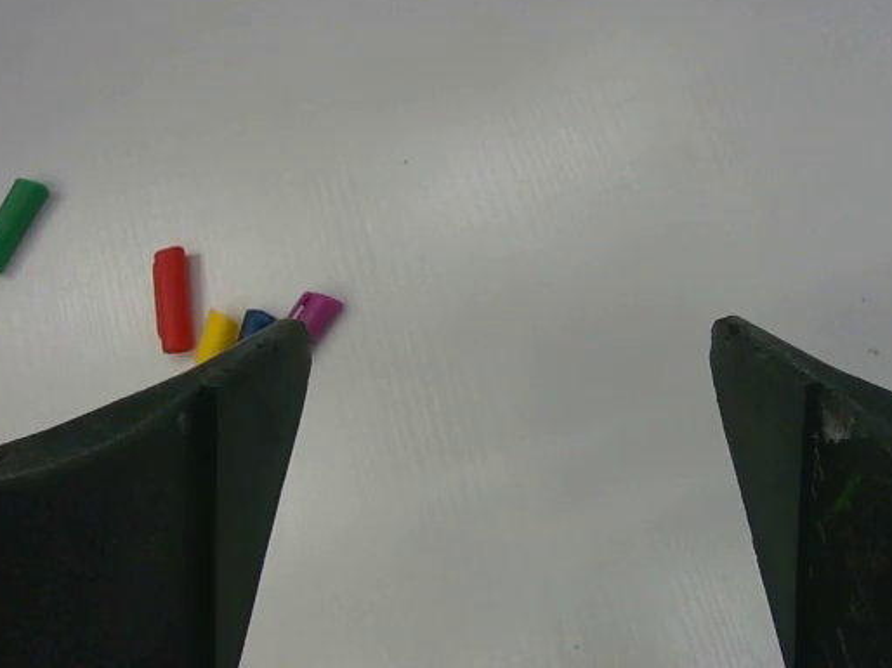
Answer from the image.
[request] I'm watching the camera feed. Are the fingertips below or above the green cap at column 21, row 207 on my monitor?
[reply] In the camera image, the fingertips are below the green cap at column 21, row 207.
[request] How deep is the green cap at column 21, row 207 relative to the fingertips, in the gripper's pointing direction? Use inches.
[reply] 4.3 in forward.
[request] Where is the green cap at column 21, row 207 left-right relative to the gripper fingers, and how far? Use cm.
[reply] Something like 20.2 cm left.
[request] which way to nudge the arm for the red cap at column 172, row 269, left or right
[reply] Left, as far as I can tell.
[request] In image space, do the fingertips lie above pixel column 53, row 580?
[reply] Yes.
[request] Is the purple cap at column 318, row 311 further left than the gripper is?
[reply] yes
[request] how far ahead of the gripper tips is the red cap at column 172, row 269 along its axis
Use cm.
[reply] Around 8.5 cm to go.
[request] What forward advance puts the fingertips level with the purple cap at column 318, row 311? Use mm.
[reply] 70 mm forward.
